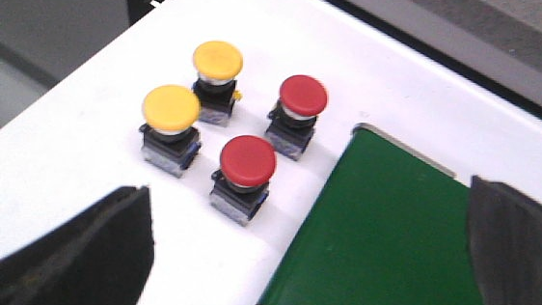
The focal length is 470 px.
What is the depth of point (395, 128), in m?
0.450
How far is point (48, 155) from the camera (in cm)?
35.8
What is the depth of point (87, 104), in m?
0.391
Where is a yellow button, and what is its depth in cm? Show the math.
Position in the image: (217, 59)
Endpoints: (193, 60), (242, 60)
Apparent size = 242 - 193 = 49 px
Real size ≈ 3.6 cm
Depth = focal length · real size / apparent size = 470 · 3.6 / 49 = 34.5 cm
